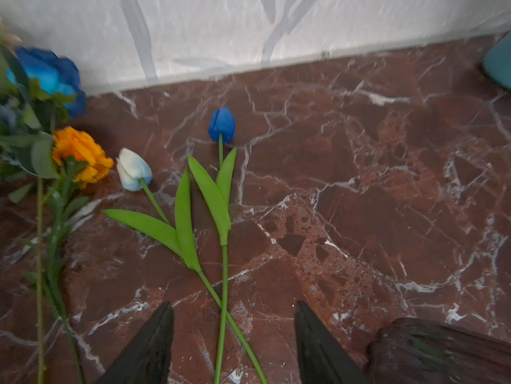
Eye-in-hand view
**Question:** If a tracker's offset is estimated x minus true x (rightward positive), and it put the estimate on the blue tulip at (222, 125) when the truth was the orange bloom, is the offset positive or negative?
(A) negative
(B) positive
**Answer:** (B)

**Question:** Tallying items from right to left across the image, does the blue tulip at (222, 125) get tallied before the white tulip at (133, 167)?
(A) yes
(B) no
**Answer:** (A)

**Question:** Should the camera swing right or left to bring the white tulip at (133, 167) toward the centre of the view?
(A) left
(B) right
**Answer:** (A)

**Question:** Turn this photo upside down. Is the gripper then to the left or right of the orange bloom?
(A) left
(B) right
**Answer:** (A)

